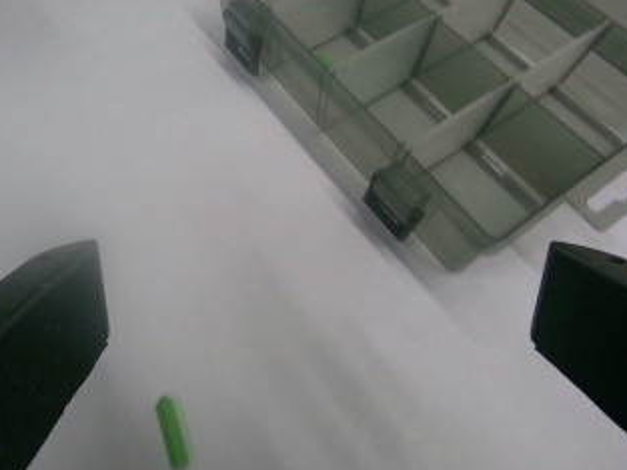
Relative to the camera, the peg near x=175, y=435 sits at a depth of 16.0 centimeters.
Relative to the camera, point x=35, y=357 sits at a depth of 6.2 centimeters.
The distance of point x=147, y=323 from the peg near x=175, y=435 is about 4.6 centimeters.
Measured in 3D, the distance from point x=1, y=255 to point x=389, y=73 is 20.1 centimeters.
